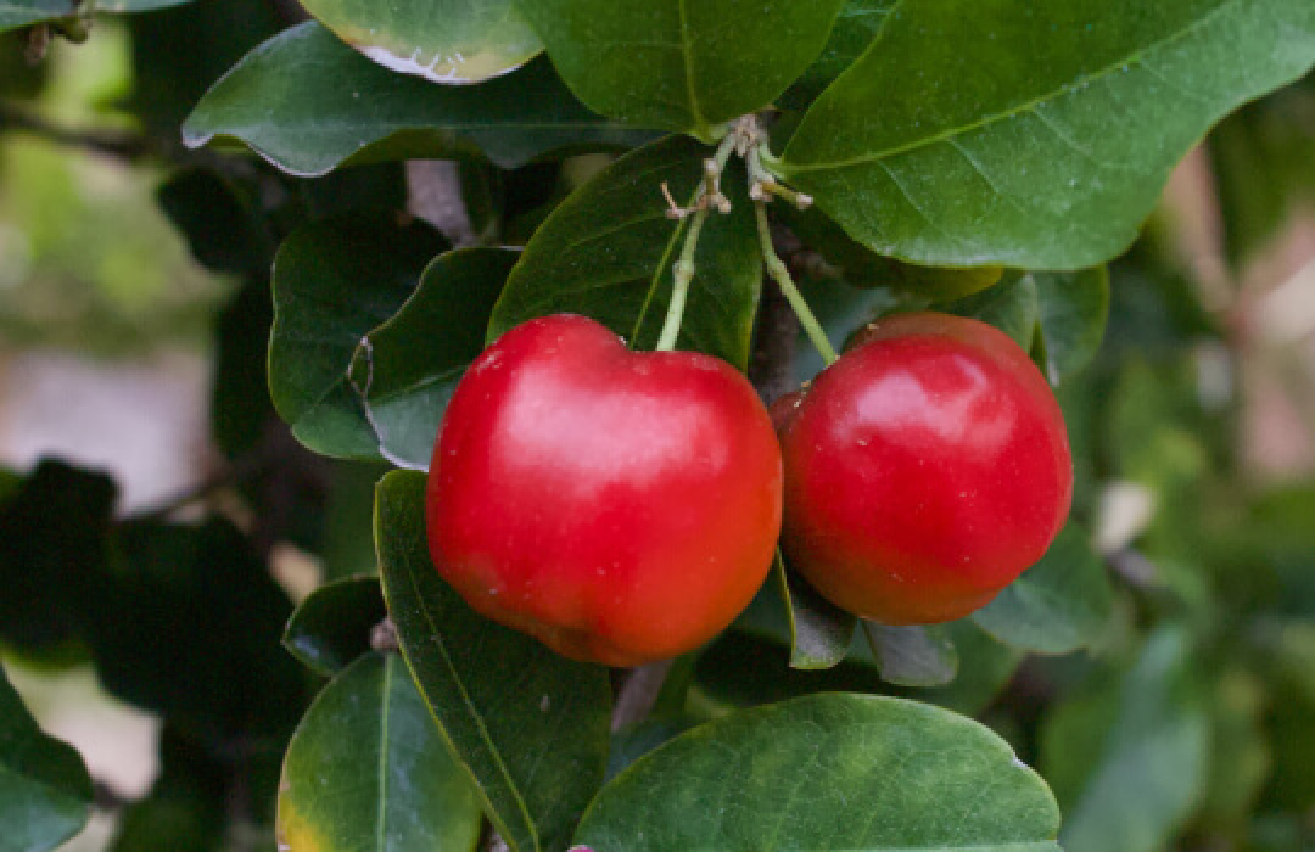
A gripper closing on the red acerola fruit @ (x=605, y=492) needs an opening of about 2.2 cm.
Of the red acerola fruit @ (x=605, y=492) and the green leaf @ (x=383, y=110), the one with the larger depth is the green leaf.
The true length of the fruit stem @ (x=692, y=237), not its pixel size, is 1.5 cm.
